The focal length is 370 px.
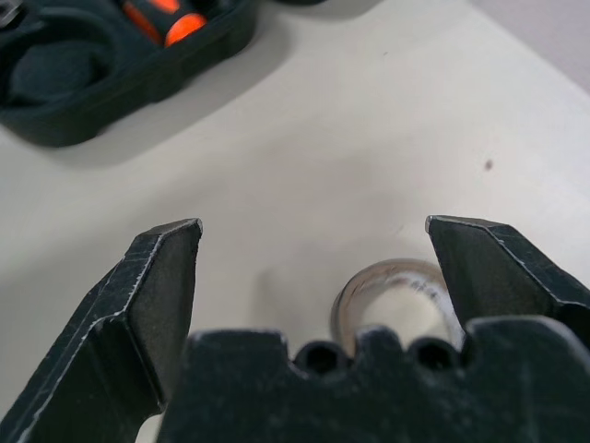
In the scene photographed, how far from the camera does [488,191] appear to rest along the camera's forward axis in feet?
0.520

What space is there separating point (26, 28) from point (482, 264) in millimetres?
209

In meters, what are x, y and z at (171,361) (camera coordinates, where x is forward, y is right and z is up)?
(0.071, -0.023, -0.028)

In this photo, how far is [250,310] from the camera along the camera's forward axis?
0.130 metres

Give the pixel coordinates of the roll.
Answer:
(397, 295)

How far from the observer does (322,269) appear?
0.456ft

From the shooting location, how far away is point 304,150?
0.534 feet

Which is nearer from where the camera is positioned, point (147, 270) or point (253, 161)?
point (147, 270)

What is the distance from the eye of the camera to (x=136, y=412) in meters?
0.064

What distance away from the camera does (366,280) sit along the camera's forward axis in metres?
0.135

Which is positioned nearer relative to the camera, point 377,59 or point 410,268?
point 410,268

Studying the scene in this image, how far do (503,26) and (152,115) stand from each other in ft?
0.650

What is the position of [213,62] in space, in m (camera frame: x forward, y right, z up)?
(0.176, -0.036, 0.075)

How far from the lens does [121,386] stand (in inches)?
2.40

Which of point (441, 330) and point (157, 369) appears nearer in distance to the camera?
point (157, 369)

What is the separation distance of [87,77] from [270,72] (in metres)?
0.082

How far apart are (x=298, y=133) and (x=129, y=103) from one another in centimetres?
7.4

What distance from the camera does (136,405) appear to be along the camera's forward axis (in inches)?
2.51
